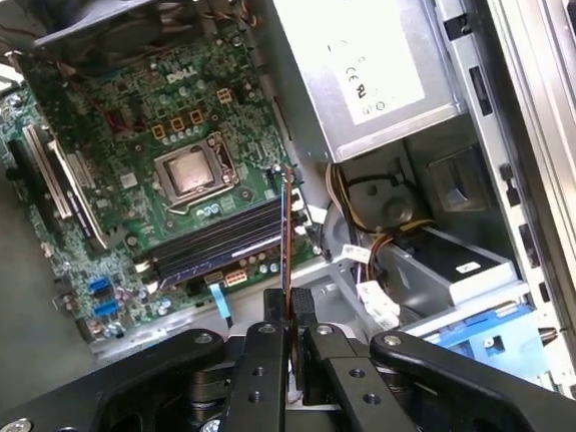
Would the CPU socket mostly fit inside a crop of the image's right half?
No

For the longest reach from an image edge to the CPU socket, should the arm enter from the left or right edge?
Right

